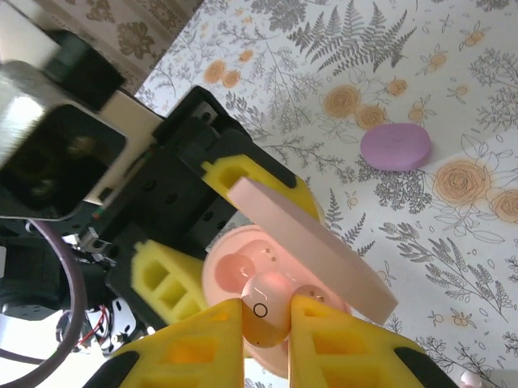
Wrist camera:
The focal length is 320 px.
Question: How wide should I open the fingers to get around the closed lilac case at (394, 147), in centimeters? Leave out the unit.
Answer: 5.9

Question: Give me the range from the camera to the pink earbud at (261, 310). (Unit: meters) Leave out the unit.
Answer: 0.086

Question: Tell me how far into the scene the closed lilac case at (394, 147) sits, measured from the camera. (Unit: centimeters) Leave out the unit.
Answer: 27.8

